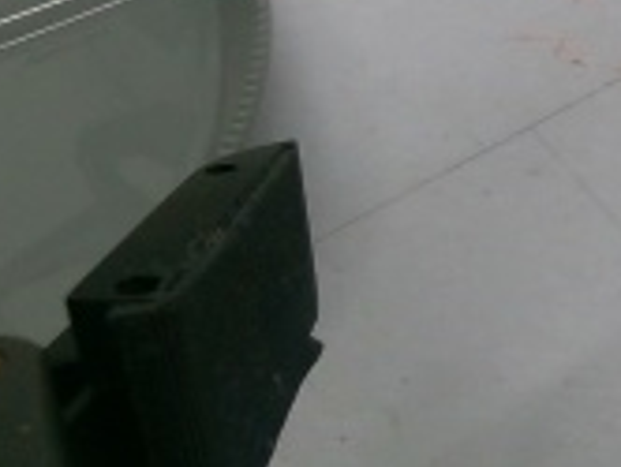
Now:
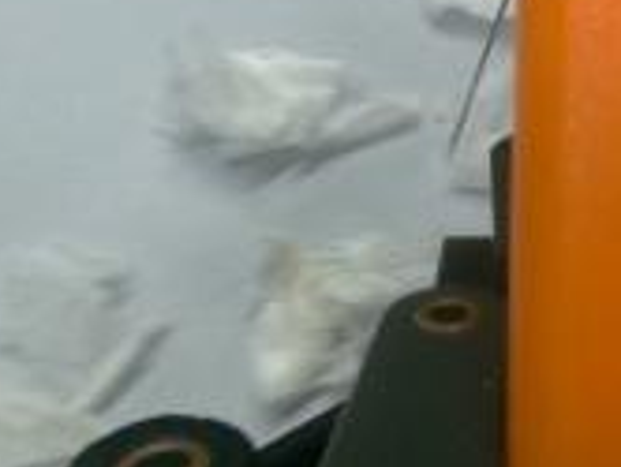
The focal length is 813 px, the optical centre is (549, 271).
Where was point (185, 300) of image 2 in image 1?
out of view
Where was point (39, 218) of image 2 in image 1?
out of view
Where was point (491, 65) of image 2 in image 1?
out of view
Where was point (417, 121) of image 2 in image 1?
out of view
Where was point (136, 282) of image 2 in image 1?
out of view
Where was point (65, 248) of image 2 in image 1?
out of view
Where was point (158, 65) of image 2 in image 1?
out of view
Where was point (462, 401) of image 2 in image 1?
on the gripper
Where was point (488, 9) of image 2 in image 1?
out of view
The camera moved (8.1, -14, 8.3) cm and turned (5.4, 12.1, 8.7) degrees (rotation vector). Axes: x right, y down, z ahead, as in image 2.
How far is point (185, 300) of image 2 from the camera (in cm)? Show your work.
Same point in image 1: out of view, so can't triangulate
Depth ≈ 19.4 cm
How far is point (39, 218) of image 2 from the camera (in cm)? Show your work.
Same point in image 1: out of view, so can't triangulate
Depth ≈ 20.2 cm
